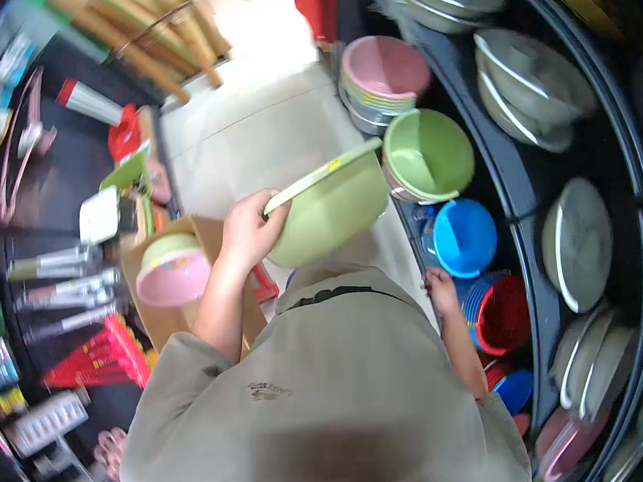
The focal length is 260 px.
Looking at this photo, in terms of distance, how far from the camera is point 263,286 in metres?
1.417

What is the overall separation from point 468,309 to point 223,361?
981mm

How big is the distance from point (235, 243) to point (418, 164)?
1157mm

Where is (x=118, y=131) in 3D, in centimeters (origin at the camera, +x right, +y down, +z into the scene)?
(-152.5, -84.2, 136.0)

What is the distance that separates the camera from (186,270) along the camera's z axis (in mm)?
937

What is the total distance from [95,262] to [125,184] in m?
0.784

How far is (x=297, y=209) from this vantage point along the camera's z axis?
0.387 metres

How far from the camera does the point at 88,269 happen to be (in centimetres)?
78.1

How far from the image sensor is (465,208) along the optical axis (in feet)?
3.712

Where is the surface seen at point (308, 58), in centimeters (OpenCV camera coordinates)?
(-8.6, -126.6, 146.3)

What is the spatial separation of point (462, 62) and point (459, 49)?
39mm

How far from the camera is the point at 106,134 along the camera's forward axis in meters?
1.385

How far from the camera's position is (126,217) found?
111.1 cm

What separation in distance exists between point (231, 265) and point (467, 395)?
0.345 meters

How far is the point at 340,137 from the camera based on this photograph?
1441 millimetres

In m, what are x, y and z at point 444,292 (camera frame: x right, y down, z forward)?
(0.288, 0.119, 0.547)

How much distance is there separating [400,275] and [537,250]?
3.068 ft

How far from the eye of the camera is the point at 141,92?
1543 mm
